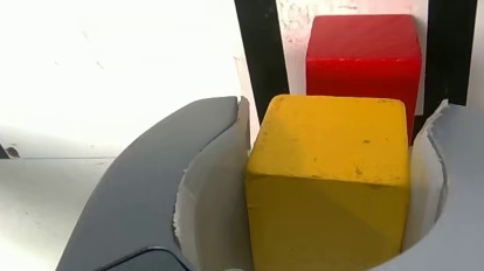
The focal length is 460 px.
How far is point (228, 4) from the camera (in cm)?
19.9
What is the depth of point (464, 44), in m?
0.189
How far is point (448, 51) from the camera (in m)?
0.192
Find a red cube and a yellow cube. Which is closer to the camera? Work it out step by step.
Red cube: pixel (360, 54), depth ≈ 16.4 cm
Yellow cube: pixel (326, 173), depth ≈ 10.4 cm
Depths: 10.4 < 16.4
Closer to the camera: yellow cube
